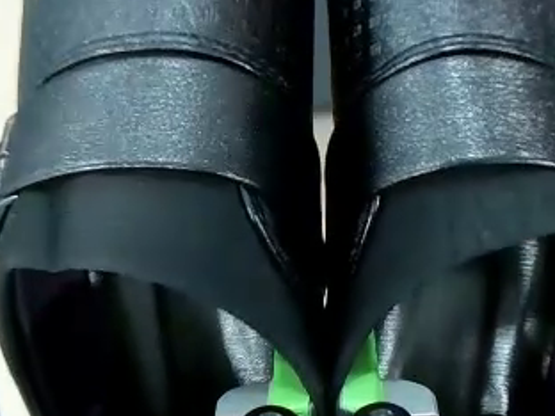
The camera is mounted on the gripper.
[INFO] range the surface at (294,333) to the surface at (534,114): 5.9 cm
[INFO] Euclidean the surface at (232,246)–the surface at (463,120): 4.7 cm
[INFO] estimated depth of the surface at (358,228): 12.2 cm
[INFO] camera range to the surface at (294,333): 11.4 cm
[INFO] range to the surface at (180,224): 10.8 cm
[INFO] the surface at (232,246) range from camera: 11.1 cm
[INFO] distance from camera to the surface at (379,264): 11.4 cm
